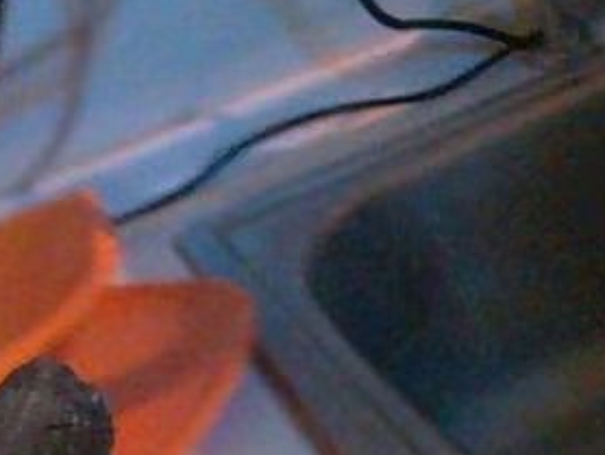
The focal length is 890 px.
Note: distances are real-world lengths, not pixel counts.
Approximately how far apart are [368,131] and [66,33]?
17.2 cm

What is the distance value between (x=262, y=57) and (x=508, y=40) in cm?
14.9

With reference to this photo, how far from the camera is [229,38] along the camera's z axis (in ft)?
1.72

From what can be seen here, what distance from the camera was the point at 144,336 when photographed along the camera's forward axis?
34.8 cm

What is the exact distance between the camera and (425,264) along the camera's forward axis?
47.3cm

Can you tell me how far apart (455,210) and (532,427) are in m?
0.13

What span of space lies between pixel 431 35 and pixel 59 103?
0.719 feet

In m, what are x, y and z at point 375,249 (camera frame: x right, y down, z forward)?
(0.037, 0.012, 0.450)

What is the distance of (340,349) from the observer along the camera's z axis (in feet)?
1.03

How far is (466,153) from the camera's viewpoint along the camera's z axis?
0.48 metres

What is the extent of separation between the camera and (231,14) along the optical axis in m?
0.52

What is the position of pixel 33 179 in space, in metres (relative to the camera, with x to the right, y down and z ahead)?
(-0.150, -0.025, 0.507)

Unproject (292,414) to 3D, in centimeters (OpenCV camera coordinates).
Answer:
(-0.3, 6.1, 28.5)

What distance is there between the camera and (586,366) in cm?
51.7

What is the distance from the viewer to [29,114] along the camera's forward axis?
0.50m

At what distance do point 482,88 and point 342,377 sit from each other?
277 millimetres

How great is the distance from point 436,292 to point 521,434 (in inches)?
3.91

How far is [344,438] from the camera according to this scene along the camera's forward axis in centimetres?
26.6
